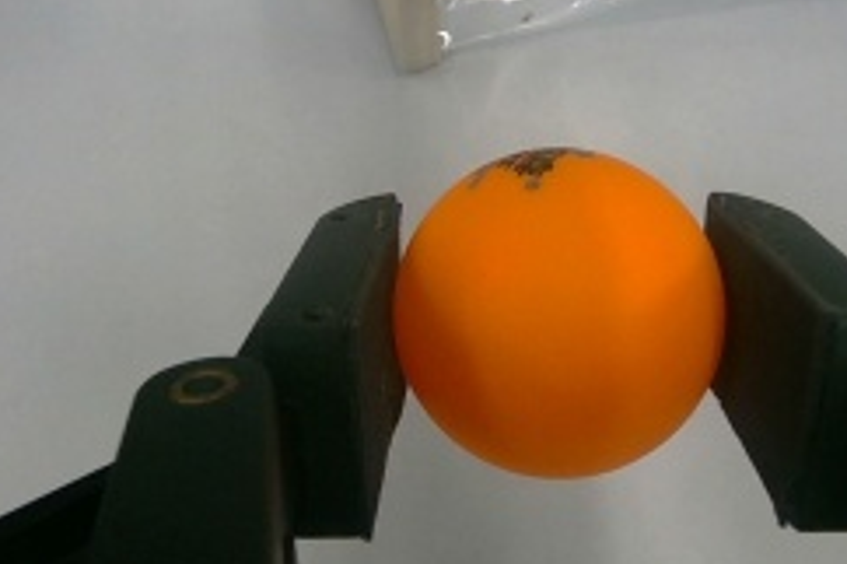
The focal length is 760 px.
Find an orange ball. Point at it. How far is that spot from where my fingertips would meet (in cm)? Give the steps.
Where the fingertips would meet: pixel (559, 317), depth ≈ 11.2 cm
Orange ball: pixel (558, 313), depth ≈ 8.6 cm
Forward = object depth - fingertip depth = 8.6 - 11.2 = -2.6 cm
Right of the fingertips ≈ -0.2 cm
Down from the fingertips ≈ -0.2 cm
Distance = sqrt(forward^2 + right^2 + down^2) = sqrt((-2.6)^2 + (-0.2)^2 + (-0.2)^2) = 2.6 cm
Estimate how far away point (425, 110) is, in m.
0.20
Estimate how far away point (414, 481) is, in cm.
17.9
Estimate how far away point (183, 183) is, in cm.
19.6
